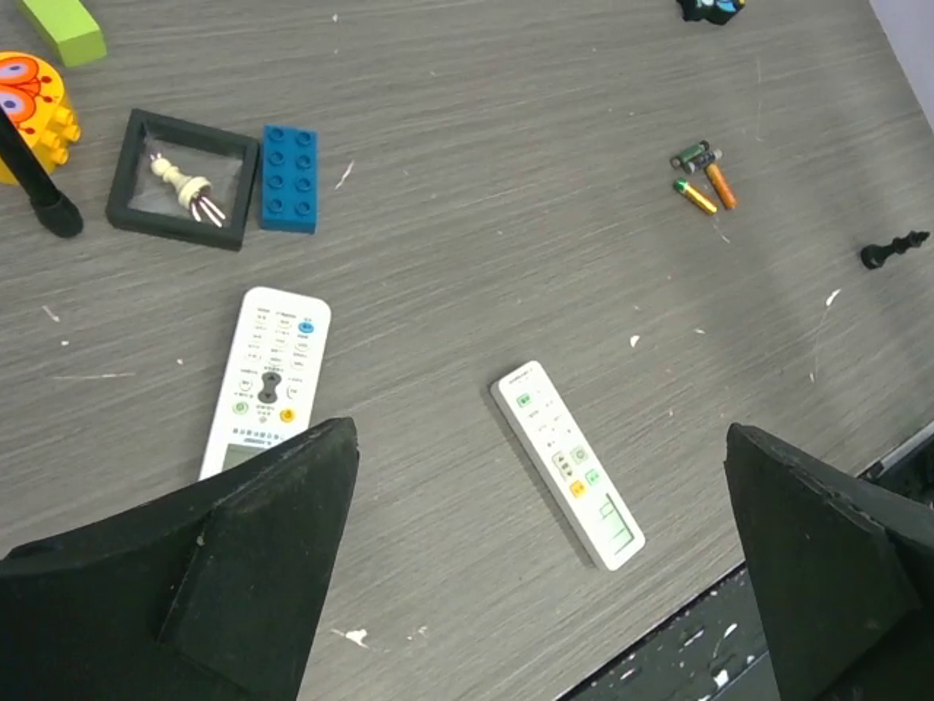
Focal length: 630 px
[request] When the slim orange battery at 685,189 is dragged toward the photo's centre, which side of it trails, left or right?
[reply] right
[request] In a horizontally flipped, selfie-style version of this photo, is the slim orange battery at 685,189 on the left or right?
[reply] left
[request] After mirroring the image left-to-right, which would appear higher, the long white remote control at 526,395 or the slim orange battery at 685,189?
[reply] the slim orange battery
